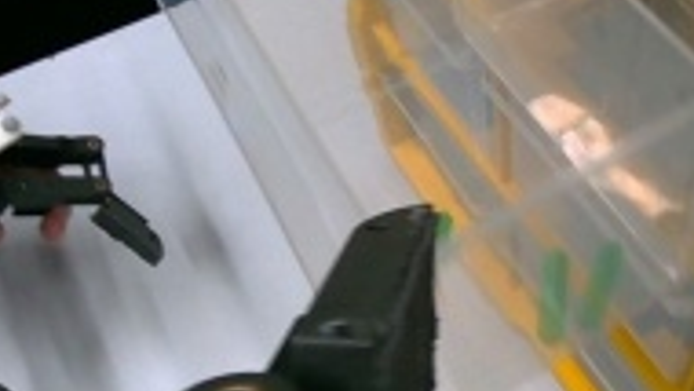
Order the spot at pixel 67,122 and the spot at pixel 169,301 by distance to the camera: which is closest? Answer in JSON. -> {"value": "spot at pixel 169,301"}
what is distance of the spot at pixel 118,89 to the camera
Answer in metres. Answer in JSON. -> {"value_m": 0.591}
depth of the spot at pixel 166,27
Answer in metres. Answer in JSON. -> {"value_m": 0.620}
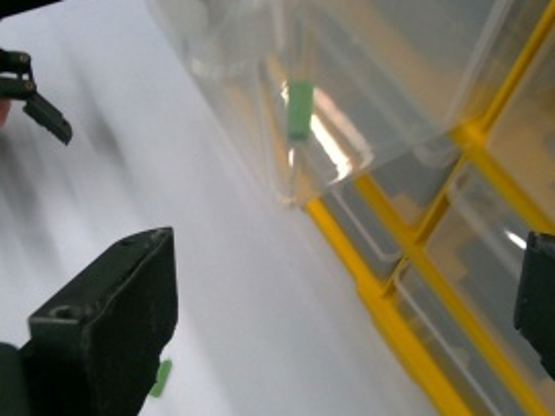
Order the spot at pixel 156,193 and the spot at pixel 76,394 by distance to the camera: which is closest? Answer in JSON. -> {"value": "spot at pixel 76,394"}
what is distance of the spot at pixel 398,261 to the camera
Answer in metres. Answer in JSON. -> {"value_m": 0.266}
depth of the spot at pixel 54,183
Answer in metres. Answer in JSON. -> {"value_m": 0.406}
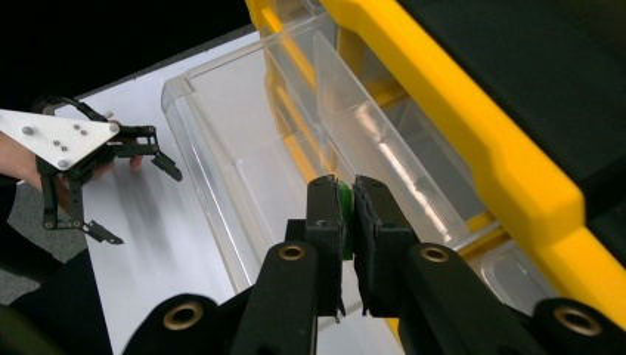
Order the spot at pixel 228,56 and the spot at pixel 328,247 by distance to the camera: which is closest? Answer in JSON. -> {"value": "spot at pixel 328,247"}
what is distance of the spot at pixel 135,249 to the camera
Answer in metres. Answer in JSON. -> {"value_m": 0.408}
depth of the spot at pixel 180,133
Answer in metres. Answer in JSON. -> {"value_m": 0.133}
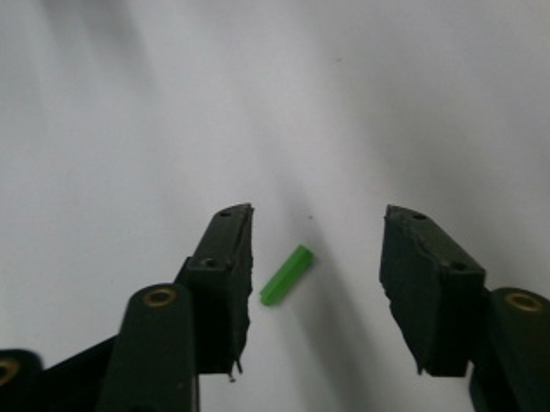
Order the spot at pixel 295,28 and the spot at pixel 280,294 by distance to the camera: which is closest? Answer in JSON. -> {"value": "spot at pixel 280,294"}
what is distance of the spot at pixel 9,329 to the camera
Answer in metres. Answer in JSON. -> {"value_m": 0.143}
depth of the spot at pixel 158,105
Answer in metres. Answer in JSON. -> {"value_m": 0.167}
